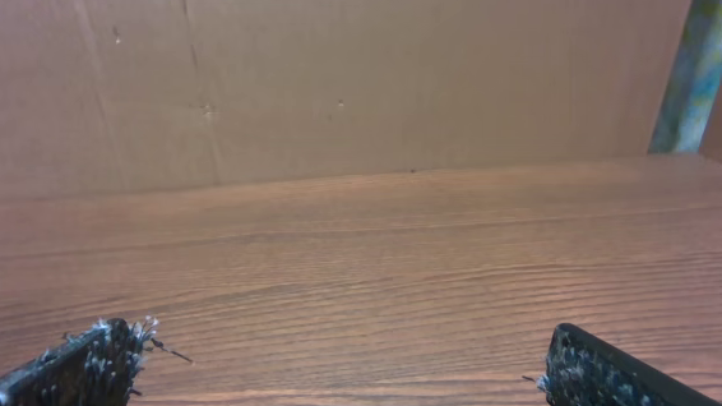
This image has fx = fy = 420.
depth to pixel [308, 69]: 56.9 centimeters.
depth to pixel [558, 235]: 46.0 centimeters.
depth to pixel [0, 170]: 60.7 centimeters.
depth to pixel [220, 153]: 61.5 centimeters.
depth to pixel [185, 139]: 60.3 centimeters.
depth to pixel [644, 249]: 43.0 centimeters.
